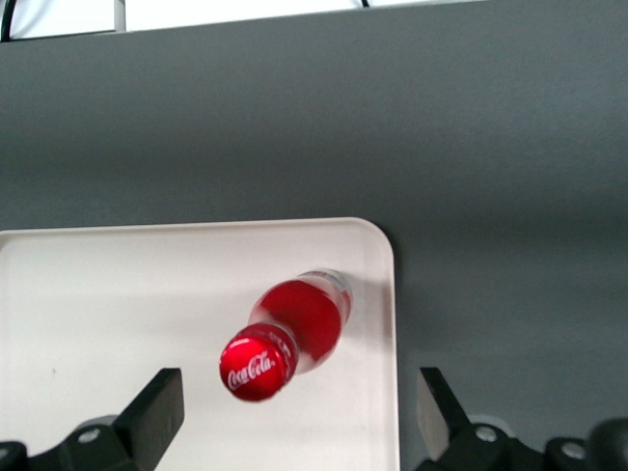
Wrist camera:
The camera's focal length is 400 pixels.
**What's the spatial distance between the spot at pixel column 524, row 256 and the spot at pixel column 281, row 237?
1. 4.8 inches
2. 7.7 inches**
2

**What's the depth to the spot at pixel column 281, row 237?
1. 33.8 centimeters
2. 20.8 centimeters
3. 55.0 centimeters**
1

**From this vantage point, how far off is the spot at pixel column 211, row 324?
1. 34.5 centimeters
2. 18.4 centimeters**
1

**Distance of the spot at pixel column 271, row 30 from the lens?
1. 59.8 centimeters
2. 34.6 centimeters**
2

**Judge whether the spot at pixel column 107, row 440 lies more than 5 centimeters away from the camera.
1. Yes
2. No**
1

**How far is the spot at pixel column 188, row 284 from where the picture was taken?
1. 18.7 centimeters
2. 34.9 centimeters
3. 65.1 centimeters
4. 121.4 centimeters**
2

